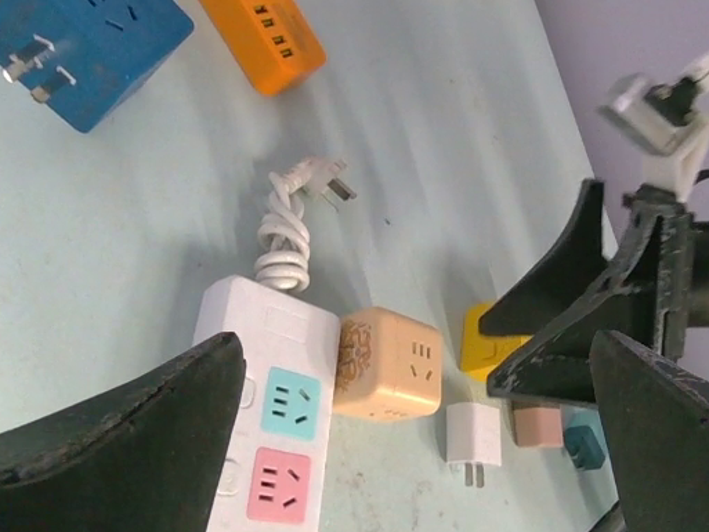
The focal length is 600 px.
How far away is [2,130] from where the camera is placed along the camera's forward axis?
29.9cm

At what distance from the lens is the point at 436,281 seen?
483 millimetres

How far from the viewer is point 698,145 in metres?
0.277

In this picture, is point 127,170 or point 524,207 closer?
point 127,170

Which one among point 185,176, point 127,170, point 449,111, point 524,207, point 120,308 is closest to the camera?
point 120,308

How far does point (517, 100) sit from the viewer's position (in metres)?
0.693

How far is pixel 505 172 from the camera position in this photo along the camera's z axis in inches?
24.36

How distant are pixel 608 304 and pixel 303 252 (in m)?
0.183

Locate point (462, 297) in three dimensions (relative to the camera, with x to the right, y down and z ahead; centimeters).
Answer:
(9.3, 2.7, 50.3)

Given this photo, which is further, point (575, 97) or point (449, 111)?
point (575, 97)

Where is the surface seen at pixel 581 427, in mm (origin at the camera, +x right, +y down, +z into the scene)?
(213, 152, 534)

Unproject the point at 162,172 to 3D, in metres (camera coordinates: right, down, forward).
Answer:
(-0.106, -0.053, 0.349)

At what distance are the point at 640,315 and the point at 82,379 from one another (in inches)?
10.22

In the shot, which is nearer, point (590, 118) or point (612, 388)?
point (612, 388)

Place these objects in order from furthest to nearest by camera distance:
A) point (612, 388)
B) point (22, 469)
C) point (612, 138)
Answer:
point (612, 138) → point (612, 388) → point (22, 469)

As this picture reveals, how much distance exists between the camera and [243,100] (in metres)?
0.406

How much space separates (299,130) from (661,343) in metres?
0.281

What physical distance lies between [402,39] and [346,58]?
0.315ft

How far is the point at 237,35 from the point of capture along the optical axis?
1.311ft

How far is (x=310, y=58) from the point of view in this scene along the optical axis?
41.2 cm

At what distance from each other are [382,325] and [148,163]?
15.7 centimetres

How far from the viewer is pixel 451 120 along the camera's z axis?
573mm

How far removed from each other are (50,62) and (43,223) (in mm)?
74
